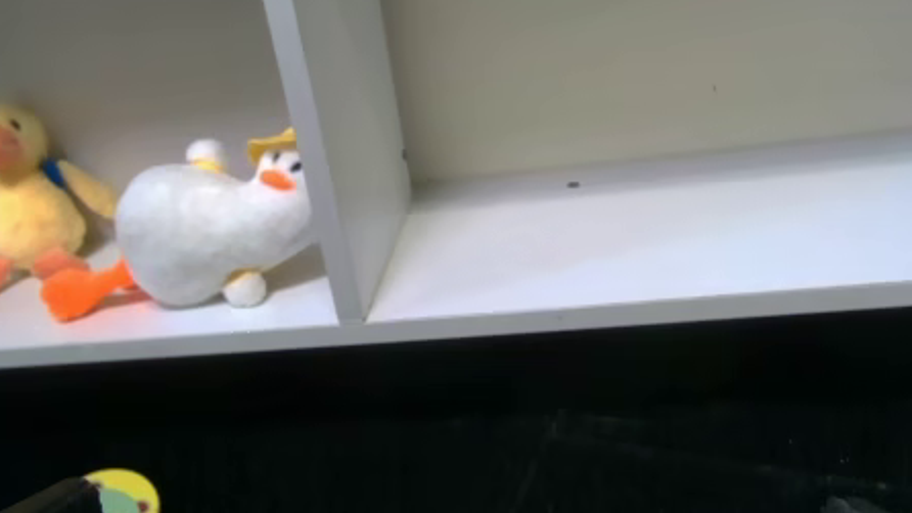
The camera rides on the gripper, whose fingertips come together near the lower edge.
**How much reach is still needed along the approach axis to get level with the white duck plush?**
Around 0.243 metres.

**What left-right shift would put the TCP in line with the yellow plush duck at column 21, row 203?**
Left 0.264 metres.

**Where does the white duck plush sit laterally compared with the fingertips?**
Left 0.114 metres.

**The yellow plush duck at column 21, row 203 — how far ahead of the fingertips along the approach axis?**
Around 0.324 metres.

